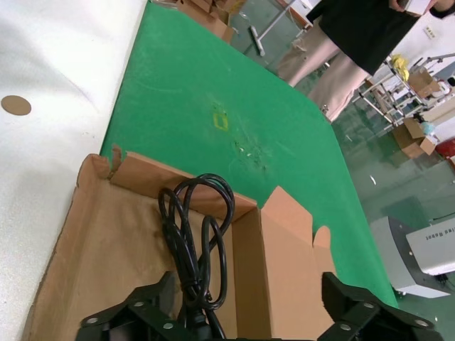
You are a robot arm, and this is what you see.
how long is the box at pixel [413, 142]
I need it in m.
approx. 0.56 m

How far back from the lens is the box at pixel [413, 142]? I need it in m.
approx. 4.39 m

